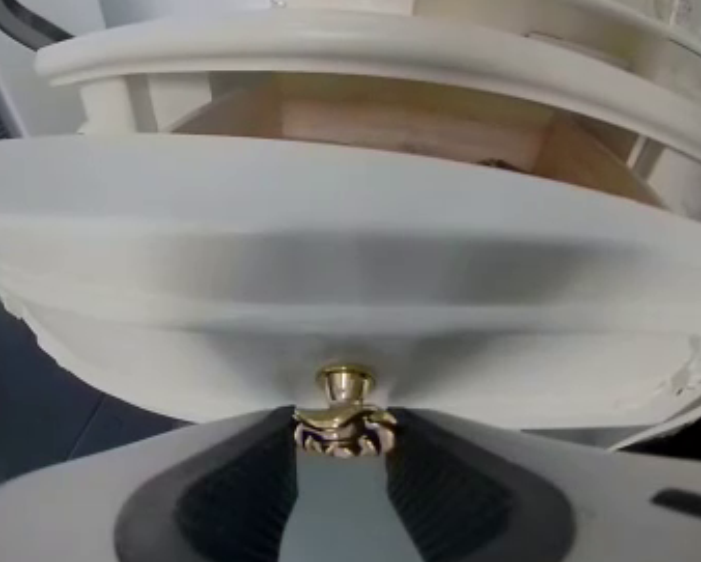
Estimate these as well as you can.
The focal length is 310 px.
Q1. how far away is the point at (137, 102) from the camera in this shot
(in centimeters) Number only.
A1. 20.1

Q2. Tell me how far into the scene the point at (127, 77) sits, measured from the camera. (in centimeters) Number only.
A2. 18.0

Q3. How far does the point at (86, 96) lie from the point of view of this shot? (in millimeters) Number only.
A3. 187

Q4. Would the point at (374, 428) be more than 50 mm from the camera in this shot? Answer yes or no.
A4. Yes

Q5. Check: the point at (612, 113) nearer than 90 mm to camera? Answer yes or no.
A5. No

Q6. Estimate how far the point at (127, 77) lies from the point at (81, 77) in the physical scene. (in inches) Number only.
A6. 1.4

